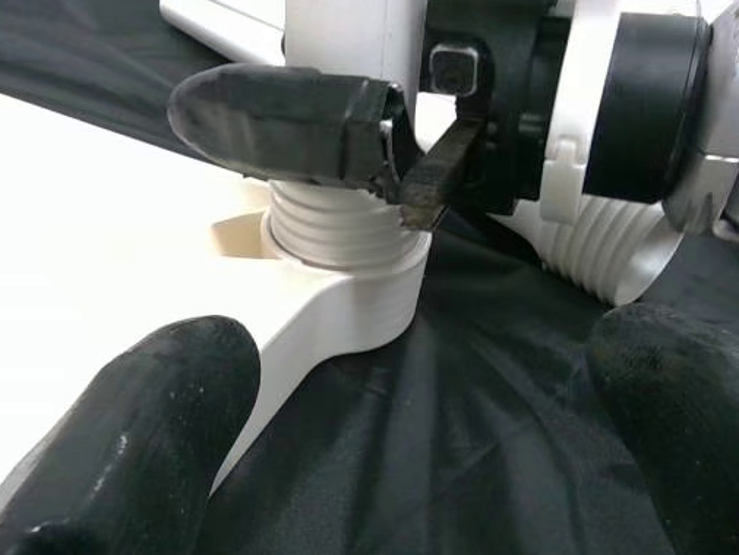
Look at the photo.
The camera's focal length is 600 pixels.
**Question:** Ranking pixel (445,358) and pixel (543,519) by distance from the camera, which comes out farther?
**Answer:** pixel (445,358)

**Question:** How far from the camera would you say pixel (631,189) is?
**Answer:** 13.1 centimeters

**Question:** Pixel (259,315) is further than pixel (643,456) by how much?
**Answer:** 6.3 centimeters

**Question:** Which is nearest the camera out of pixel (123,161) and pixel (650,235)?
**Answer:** pixel (650,235)

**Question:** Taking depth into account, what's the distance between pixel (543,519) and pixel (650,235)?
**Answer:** 9.0 centimeters

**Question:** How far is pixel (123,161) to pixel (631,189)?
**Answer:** 17.1 centimeters

